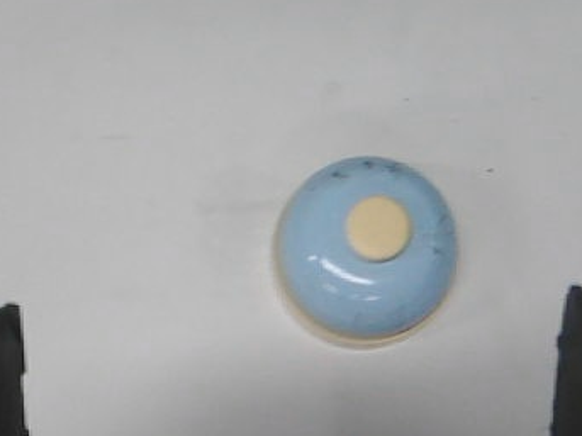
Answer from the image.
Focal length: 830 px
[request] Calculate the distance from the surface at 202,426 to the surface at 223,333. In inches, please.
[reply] 1.2 in
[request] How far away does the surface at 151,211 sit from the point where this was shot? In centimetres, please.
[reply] 29.7 cm
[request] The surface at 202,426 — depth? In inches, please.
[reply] 10.9 in
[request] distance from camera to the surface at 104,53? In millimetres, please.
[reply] 314 mm
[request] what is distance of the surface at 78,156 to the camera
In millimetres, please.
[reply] 302 mm
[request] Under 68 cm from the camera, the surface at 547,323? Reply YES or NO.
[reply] YES
